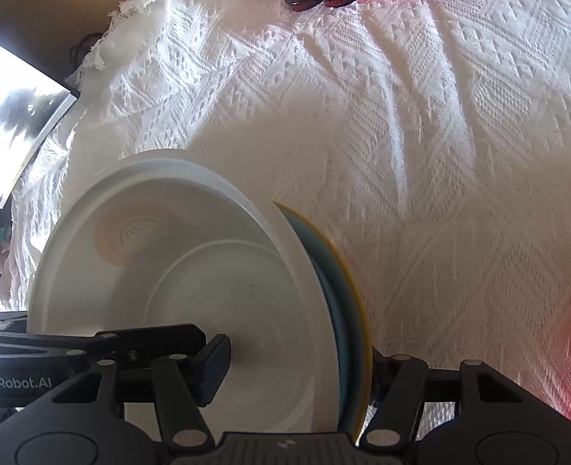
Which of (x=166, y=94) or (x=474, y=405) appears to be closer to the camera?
(x=474, y=405)

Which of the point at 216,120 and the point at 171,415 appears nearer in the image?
the point at 171,415

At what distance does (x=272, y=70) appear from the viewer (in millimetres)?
271

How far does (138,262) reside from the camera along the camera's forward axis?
139 millimetres

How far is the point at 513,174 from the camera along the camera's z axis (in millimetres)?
143

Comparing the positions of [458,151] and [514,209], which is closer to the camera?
[514,209]

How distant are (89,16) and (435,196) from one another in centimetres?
55.2

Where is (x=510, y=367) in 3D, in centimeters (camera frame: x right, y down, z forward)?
(10.8, 6.2, 11.9)

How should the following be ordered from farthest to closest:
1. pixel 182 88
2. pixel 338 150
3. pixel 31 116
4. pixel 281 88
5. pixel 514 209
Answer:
pixel 31 116
pixel 182 88
pixel 281 88
pixel 338 150
pixel 514 209

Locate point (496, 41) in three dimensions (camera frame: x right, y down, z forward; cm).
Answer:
(14.2, -13.4, 16.1)

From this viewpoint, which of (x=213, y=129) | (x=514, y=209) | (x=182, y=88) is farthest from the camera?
(x=182, y=88)

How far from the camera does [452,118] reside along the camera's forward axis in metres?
0.17

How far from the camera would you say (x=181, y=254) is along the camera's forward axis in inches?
5.68

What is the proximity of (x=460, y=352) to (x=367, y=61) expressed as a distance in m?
0.20

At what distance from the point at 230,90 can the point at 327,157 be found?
14.3cm

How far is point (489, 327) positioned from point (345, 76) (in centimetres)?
19.4

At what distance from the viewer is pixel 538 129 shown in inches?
5.42

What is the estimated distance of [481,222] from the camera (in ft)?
0.49

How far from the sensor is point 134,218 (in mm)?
124

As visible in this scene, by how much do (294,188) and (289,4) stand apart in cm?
21.7

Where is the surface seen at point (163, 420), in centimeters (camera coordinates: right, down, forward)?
(-2.6, 3.9, 5.7)

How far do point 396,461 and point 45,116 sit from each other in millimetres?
596

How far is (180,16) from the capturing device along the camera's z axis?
320 mm
